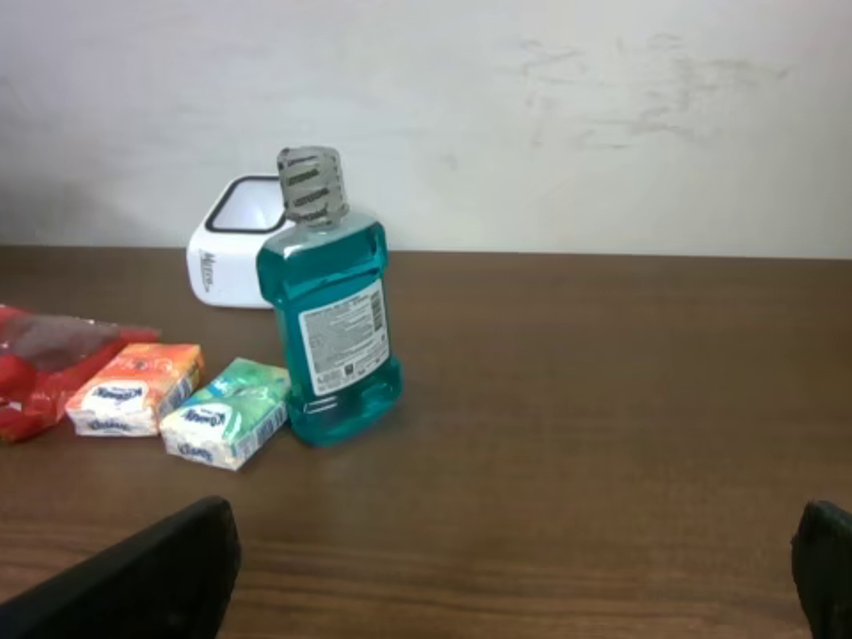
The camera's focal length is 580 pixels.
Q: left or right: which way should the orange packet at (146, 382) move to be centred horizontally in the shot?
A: right
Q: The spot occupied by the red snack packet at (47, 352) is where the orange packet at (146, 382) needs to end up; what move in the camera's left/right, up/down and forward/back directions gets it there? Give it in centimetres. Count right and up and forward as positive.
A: [-8.1, +1.8, +1.9]
